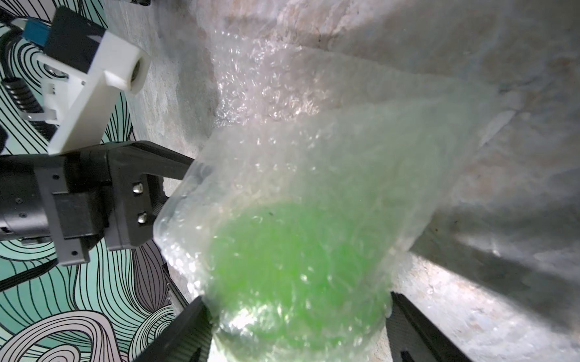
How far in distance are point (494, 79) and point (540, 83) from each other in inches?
0.44

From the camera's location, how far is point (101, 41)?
0.146m

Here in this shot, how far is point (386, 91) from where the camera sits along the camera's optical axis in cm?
9.5

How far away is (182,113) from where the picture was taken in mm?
249

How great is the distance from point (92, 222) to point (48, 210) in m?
0.023

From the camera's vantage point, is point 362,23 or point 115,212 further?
point 115,212

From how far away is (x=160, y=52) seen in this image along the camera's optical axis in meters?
0.253

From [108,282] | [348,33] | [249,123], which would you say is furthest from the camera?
[108,282]

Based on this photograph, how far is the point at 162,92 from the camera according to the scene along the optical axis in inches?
10.91

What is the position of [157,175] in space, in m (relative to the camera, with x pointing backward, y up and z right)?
(-0.175, 0.004, -0.104)

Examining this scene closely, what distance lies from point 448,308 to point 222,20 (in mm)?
212

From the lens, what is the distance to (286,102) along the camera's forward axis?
5.25 inches

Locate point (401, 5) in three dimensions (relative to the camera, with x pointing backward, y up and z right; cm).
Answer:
(-8.4, 6.3, 4.3)

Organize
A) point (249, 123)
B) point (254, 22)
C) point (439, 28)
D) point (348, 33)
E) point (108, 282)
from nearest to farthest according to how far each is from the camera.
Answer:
point (439, 28) < point (348, 33) < point (254, 22) < point (249, 123) < point (108, 282)

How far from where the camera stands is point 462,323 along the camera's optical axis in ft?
0.314

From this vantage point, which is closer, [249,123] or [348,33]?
[348,33]

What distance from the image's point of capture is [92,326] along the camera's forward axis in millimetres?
545

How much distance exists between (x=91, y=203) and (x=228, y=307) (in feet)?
0.406

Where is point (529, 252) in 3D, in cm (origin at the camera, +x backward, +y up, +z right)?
(-7.5, -2.4, 8.4)

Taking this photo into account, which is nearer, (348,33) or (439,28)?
(439,28)

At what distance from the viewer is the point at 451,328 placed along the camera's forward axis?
9.9cm

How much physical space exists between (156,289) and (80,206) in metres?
0.616
